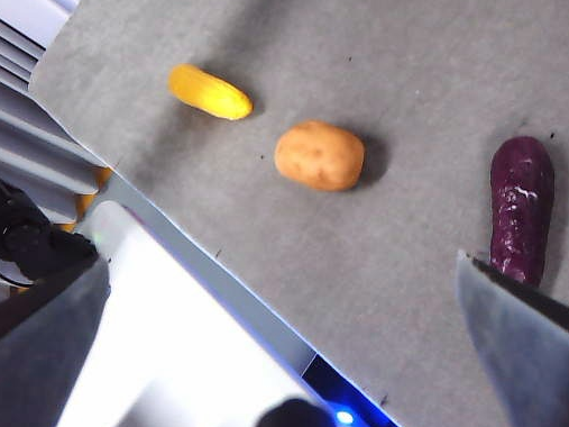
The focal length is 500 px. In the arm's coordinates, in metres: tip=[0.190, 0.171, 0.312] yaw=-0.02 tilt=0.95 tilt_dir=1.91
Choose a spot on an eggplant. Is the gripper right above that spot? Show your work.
Eggplant: at (521, 167)
Where the gripper would land: (468, 384)
Gap right in the picture ≈ 0.067 m
Gap up in the picture ≈ 0.140 m
Picture right, in the arm's axes = (cos(yaw), sin(yaw)) = (cos(-0.02), sin(-0.02)) = (1.000, -0.020)
Picture up, in the arm's axes = (-sin(yaw), cos(yaw)) = (0.020, 1.000)
Move = gap right × picture right + gap up × picture up = 0.067 × (1.000, -0.020) + 0.140 × (0.020, 1.000) = (0.070, 0.139) m
New position = tip + move = (0.190, 0.171) + (0.070, 0.139) = (0.260, 0.310) m
Length of the move = √(0.070² + 0.139²) = 0.156 m
Lined up (within 0.02 m)? 0.156 ≥ 0.02, so no
